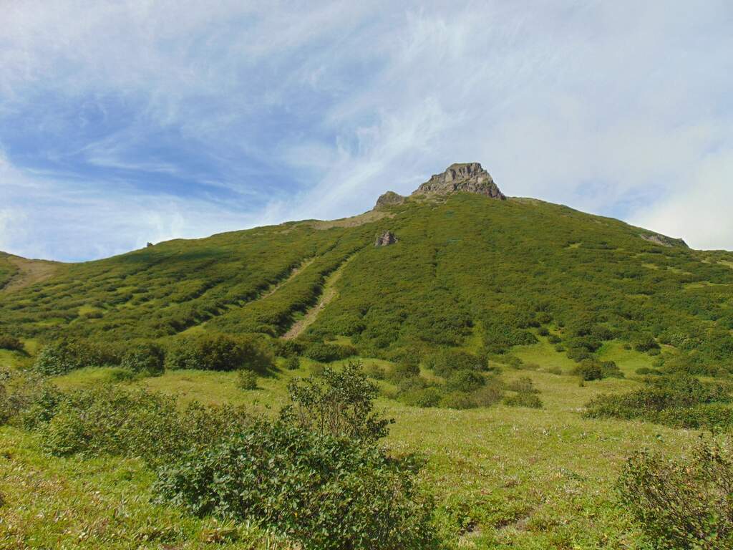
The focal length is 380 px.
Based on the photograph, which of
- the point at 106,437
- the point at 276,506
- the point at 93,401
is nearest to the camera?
the point at 276,506

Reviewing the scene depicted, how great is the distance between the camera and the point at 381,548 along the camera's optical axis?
20.5ft

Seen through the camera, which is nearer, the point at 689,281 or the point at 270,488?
the point at 270,488

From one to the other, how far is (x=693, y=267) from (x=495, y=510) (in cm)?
6662

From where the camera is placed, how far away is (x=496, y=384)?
29.1m

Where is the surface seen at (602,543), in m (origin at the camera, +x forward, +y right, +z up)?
(7.28, 4.58, -5.20)

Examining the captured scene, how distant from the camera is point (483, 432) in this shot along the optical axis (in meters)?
16.7

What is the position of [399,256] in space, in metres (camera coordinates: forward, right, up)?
(72.38, 6.42, 3.66)

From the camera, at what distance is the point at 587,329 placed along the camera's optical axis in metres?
41.0

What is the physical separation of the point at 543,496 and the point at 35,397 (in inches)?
713

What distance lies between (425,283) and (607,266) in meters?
28.4

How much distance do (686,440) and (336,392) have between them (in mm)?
13427

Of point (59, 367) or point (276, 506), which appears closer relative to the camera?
point (276, 506)

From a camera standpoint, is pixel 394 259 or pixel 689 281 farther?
pixel 394 259

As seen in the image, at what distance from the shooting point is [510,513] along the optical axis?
889cm

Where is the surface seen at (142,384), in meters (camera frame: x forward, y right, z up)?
(24.12, -14.43, -7.02)

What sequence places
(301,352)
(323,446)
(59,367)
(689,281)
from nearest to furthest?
(323,446) → (59,367) → (301,352) → (689,281)

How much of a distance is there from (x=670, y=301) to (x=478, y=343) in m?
25.4

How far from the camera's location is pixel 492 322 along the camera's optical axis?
4509cm

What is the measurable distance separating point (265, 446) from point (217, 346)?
2394cm

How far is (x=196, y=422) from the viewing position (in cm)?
1136

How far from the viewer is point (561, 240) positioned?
71.9 m

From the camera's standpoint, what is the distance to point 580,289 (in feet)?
169
